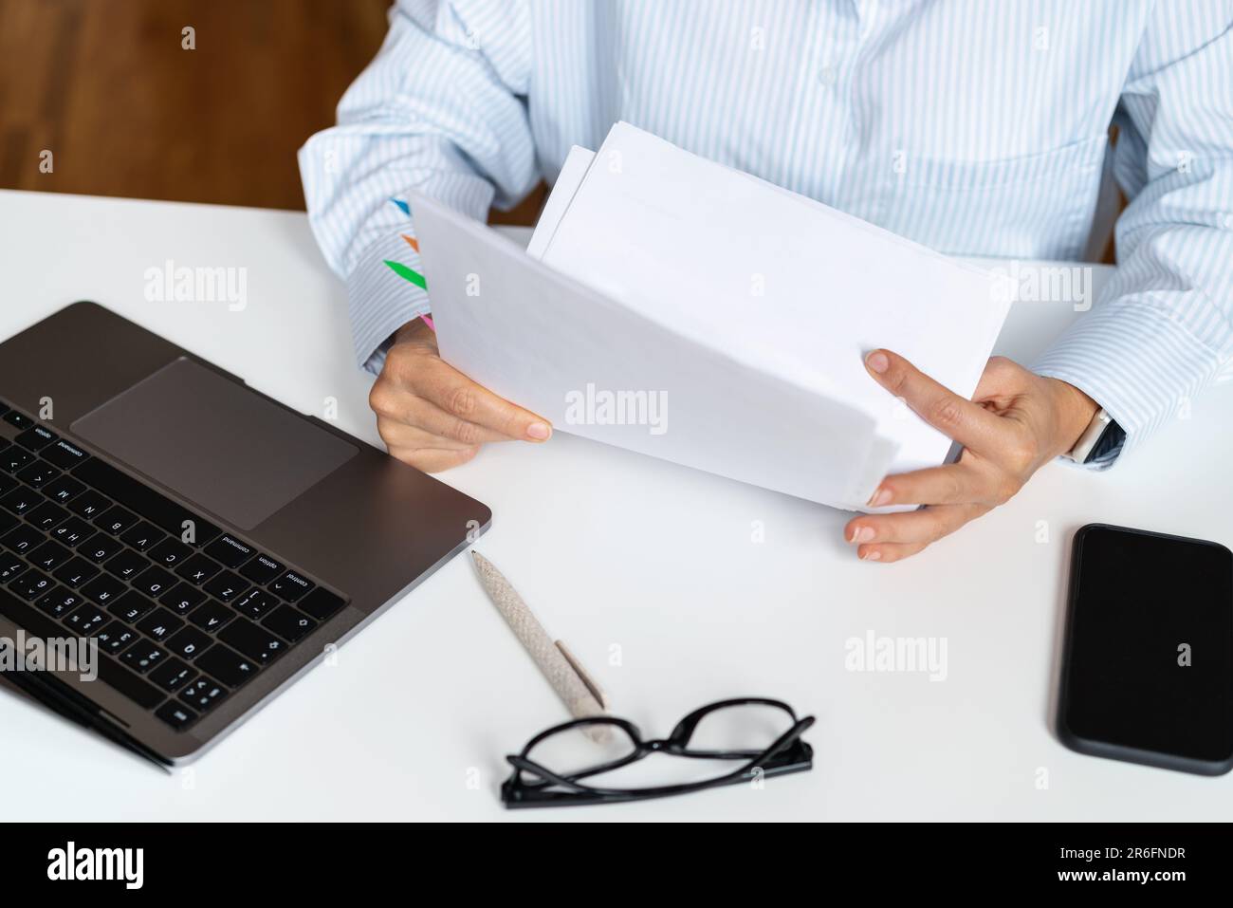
Prompt: How far is the point at 922,324 from where the picture was taken (mm)?
Response: ~939 mm

Prompt: Tell me whether the laptop trackpad is closer to the camera than the eyeglasses.
Response: no

Prompt: How far apart, point to point, are the white document near 708,321 and the eyeglasses near 686,739 (mm)?
Response: ~207 mm

Prompt: What's the distance between the pen near 545,650 and the point at 432,513 (mm)?
Response: ~116 mm

Prompt: What's the spatial distance between the point at 1113,651 and the laptop trackpad near 213,442 (mm)?
Response: ~491 mm

Prompt: distance camera the keyboard key near 144,501
I need it in mm.
Response: ~986 mm

Prompt: So how far away from us is the white document near 708,321 in this picture (mm)?
Response: ~938 mm

Prompt: From the camera's point of view, is the pen more than 2000 mm away?
Response: no

